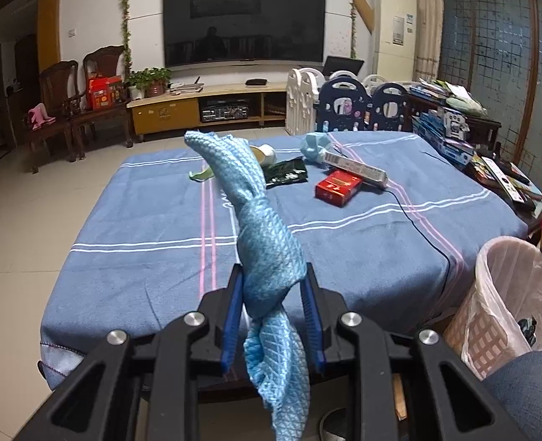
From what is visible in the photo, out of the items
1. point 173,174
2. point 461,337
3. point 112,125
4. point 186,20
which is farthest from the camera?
point 112,125

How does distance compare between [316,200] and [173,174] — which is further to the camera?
[173,174]

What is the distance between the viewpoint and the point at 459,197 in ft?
1.488

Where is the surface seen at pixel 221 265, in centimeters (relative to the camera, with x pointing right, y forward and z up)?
(-6.2, 31.6, -5.6)

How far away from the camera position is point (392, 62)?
217.1 cm

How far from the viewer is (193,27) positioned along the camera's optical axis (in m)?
1.929

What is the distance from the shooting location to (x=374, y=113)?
1550mm

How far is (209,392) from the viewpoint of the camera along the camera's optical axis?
0.501 meters

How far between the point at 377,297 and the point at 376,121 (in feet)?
5.388

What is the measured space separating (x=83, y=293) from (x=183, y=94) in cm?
214.9

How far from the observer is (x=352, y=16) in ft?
7.026

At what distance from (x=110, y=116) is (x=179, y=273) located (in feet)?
7.433

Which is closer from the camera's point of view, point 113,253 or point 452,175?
point 113,253

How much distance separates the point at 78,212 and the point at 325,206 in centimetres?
151.2

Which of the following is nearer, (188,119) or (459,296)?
(459,296)

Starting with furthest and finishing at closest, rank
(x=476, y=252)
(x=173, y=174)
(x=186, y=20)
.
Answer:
(x=186, y=20)
(x=173, y=174)
(x=476, y=252)

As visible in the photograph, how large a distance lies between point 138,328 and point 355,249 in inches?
11.23

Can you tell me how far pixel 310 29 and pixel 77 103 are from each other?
2.509m

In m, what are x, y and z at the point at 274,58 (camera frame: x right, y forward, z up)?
(0.037, 2.305, 1.677)

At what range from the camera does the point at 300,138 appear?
69.7 cm

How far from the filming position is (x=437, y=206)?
0.424m

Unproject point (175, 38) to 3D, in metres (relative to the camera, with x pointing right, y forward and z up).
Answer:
(-0.952, 1.954, 1.779)

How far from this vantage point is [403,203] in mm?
422
